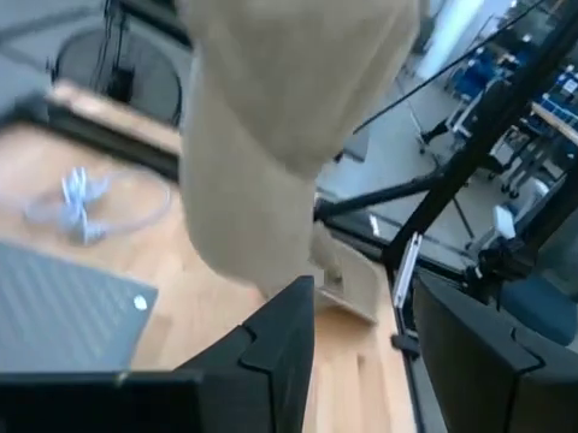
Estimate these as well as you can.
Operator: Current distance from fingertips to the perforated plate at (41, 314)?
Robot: The perforated plate at (41, 314) is located 31.5 centimetres from the end effector's fingertips.
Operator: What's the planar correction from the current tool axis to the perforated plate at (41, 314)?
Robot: To center the perforated plate at (41, 314) on the tool axis, the gripper moves 23.9 centimetres to the left and 12.1 centimetres down.
